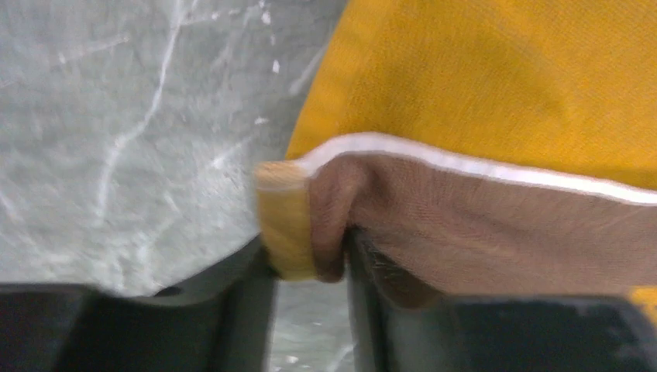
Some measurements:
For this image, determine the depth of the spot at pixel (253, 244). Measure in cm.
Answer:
11.1 cm
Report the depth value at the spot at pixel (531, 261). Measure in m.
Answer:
0.158 m
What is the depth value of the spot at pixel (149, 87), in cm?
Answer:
12.1 cm
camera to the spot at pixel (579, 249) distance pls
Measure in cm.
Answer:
15.5 cm
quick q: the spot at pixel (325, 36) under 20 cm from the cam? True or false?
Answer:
true
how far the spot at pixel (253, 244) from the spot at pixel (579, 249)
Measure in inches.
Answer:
5.9 in
